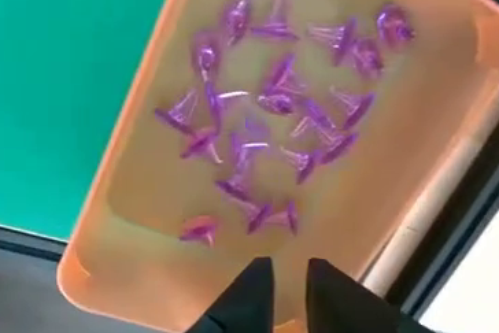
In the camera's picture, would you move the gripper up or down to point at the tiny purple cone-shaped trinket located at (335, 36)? up
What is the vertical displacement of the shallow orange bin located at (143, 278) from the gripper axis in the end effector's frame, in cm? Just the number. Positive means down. 6.9
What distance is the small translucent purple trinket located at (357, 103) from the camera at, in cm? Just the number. 23.9
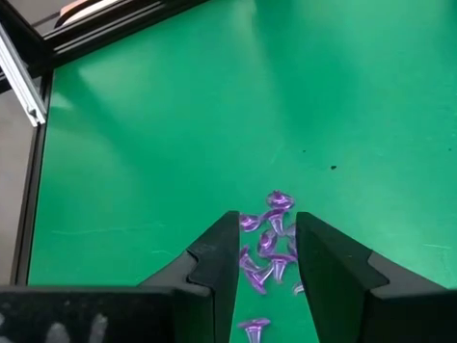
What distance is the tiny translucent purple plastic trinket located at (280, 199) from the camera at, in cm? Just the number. 27.1
